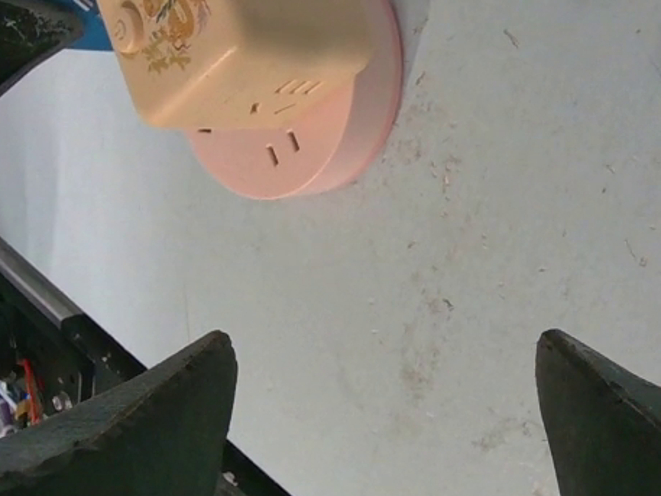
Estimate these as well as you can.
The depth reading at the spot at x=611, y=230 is 19.2 cm.
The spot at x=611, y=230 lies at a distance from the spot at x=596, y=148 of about 2.7 cm.
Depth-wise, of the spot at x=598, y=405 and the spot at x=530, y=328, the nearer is the spot at x=598, y=405.
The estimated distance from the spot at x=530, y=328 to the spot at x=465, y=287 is 2.9 cm.
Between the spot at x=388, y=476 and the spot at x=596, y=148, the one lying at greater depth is the spot at x=388, y=476.
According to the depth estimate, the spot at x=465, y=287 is 23.1 cm from the camera.
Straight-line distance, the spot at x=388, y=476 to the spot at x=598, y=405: 19.3 cm.
